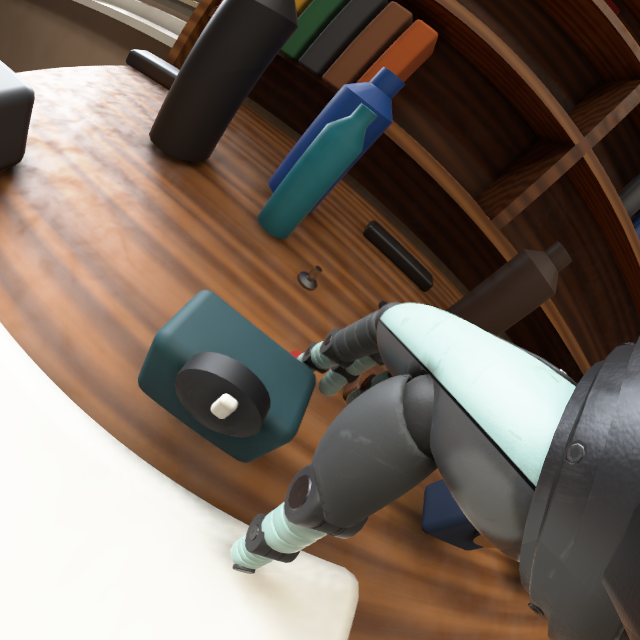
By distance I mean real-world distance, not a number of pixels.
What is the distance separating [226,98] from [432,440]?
16.28 inches

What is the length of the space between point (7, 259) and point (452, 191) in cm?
71.5

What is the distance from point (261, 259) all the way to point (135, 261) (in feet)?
0.496

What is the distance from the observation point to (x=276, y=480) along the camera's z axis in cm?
22.2

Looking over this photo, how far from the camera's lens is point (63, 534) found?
0.080m

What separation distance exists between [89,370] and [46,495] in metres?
0.110

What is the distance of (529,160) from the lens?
61.3cm

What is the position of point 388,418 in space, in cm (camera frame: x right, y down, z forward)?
(1.6, 2.3, 7.3)

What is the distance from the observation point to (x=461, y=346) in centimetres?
7.4

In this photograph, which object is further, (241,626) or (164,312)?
(164,312)

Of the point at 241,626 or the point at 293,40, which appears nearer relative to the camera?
the point at 241,626

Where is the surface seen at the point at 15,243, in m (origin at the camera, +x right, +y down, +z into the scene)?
(-0.246, -0.062, 0.175)

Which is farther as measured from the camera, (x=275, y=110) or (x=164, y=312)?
(x=275, y=110)

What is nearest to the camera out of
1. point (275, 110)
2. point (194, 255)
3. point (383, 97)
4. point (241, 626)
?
point (241, 626)

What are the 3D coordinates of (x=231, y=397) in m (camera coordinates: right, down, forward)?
(-0.032, 0.028, 0.113)

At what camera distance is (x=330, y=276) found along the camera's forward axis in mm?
442

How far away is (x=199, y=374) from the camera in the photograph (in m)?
0.123

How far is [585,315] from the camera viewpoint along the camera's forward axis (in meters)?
0.854

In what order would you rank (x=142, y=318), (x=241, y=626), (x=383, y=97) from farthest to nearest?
(x=383, y=97) > (x=142, y=318) > (x=241, y=626)

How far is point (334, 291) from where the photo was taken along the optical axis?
42.6 centimetres

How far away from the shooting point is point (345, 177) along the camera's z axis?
0.899m

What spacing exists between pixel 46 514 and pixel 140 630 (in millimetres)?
61

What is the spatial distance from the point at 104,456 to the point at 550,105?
0.807 metres
